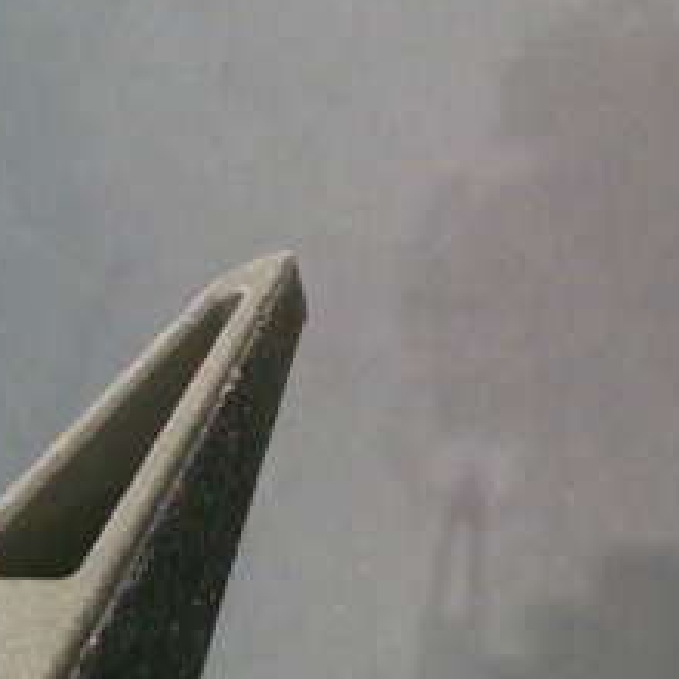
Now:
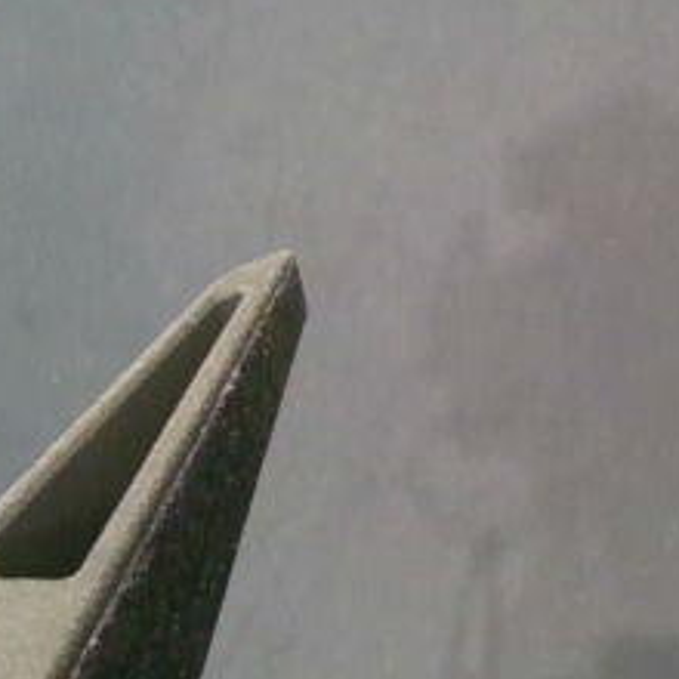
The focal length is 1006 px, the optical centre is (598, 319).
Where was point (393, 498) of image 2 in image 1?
[366, 390]
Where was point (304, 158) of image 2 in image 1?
[261, 16]
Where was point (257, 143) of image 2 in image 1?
out of view
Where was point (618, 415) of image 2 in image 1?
[615, 297]
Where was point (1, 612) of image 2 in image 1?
on the gripper
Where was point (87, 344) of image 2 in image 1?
[25, 224]
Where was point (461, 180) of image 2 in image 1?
[438, 39]
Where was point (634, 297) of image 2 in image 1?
[632, 168]
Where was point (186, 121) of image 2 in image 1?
out of view
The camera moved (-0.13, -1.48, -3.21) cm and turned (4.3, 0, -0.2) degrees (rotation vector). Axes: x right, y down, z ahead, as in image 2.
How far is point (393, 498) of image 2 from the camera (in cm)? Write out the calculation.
In image 1: (366, 390)
Lens distortion: small
Corrected for the turn = (366, 390) rotated by (-4.3, 0, 0.2) degrees = (364, 466)
Disparity in y = 466 - 498 = -32 px
Pixels from centre = 466 - 319 = 147 px
Depth = (focal length × move down - pixels from centre × move ahead) / disparity = (1006 × (-1.48) - 147 × (-3.21)) / (-32) = (-1488.88 - (-471.87)) / (-32) = -1017.01 / (-32) = 31.8 cm
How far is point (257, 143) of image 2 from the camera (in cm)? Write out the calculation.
In image 1: out of view, so can't triangulate
Depth ≈ 34.8 cm
